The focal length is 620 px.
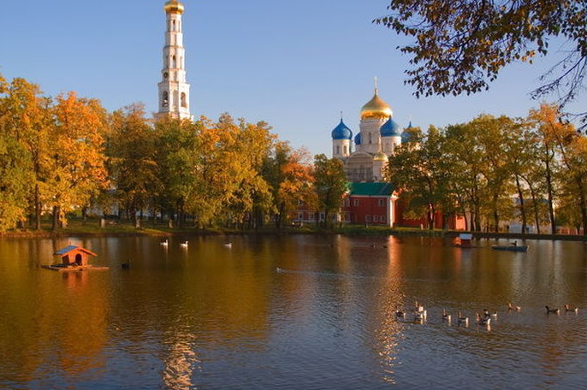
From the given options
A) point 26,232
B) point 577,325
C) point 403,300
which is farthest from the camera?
point 26,232

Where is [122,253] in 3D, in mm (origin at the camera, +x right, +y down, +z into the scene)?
(-15919, 5494, 58689)

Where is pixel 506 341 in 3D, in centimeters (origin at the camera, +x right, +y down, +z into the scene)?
(858, 592, 2462)

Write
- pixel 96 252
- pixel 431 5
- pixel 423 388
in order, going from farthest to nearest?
pixel 96 252, pixel 423 388, pixel 431 5

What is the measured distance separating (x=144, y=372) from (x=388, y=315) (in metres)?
13.4

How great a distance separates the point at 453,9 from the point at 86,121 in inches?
2739

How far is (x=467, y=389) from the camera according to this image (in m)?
18.8

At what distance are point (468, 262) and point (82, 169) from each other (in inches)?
1869

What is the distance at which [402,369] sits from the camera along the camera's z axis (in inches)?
817

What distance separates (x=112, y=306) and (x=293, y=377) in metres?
14.6

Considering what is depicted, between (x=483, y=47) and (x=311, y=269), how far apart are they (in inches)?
1449

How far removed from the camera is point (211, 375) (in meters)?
20.2

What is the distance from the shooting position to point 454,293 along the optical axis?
36.6m

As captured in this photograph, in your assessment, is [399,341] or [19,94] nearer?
[399,341]

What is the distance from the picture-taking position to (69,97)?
76.9m

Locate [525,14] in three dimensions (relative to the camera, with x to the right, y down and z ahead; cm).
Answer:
(456, -353, 1211)

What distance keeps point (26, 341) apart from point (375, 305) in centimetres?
1689

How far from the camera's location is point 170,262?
170 feet

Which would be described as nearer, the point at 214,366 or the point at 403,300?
the point at 214,366

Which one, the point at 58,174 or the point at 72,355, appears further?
the point at 58,174

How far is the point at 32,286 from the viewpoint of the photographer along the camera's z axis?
3654 cm

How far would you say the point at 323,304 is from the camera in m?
32.8

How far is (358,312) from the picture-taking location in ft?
101
